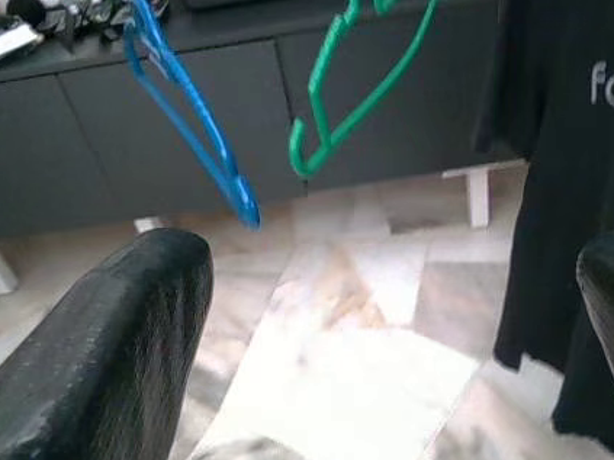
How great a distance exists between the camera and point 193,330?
3.77 inches

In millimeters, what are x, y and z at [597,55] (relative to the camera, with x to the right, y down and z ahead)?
(258, -155, 497)

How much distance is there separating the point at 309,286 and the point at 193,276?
1133 millimetres

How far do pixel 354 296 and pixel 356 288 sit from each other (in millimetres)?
27

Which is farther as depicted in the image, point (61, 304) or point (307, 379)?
point (307, 379)

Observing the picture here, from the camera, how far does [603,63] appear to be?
495 millimetres

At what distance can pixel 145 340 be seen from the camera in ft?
0.243

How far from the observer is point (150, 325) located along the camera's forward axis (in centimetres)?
7.5

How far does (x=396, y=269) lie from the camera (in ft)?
3.989

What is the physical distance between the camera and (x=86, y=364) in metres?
0.064

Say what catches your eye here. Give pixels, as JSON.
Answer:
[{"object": "blue hanger", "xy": [173, 76]}]

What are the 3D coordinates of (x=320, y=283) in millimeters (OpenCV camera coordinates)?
(28, 111, 1223)

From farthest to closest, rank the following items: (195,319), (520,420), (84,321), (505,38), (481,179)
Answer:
1. (481,179)
2. (520,420)
3. (505,38)
4. (195,319)
5. (84,321)

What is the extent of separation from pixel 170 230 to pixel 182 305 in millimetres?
16

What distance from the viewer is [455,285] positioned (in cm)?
114.7

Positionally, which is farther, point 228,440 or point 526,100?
point 228,440

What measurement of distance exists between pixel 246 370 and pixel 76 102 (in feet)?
1.797

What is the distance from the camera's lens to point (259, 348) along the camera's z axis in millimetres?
1116
